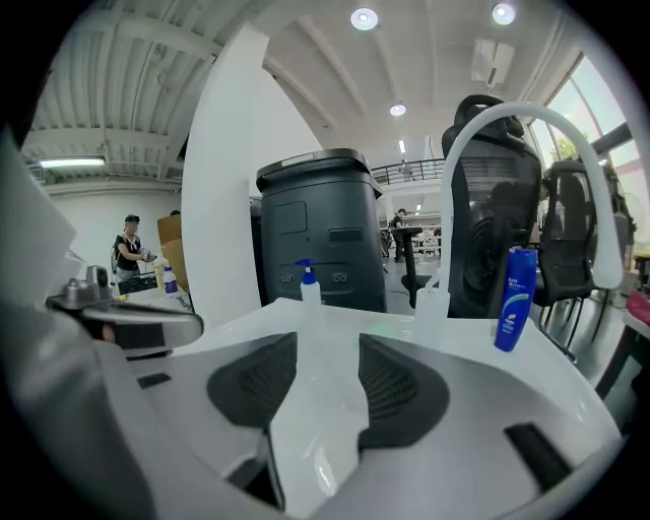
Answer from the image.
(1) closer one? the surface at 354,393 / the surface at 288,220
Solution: the surface at 354,393
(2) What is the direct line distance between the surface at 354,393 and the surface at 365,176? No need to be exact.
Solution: about 67 centimeters
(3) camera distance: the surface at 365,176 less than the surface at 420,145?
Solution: yes
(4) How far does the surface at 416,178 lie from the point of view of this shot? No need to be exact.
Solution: about 454 centimeters
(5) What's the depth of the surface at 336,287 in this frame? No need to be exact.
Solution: about 60 centimeters
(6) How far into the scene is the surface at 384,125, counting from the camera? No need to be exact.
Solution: about 405 centimeters
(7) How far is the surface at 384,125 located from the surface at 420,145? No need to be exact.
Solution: about 142 centimeters
